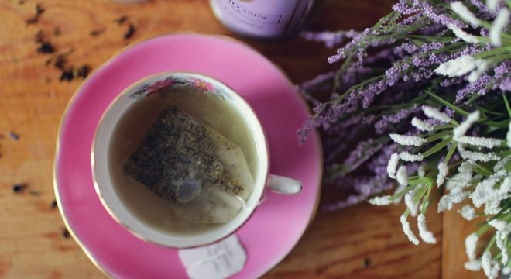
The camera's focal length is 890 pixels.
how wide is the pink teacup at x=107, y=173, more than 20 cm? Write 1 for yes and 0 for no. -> 0
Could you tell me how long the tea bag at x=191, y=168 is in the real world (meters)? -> The longest visible dimension of the tea bag at x=191, y=168 is 0.065 m.
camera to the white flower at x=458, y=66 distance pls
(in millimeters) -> The white flower at x=458, y=66 is at a depth of 370 mm.
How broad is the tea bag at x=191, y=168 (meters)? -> The span of the tea bag at x=191, y=168 from edge to edge is 0.046 m.
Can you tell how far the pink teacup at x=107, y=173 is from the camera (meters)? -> The pink teacup at x=107, y=173 is at a depth of 0.467 m.
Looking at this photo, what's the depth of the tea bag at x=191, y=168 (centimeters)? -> The tea bag at x=191, y=168 is at a depth of 48.2 cm.
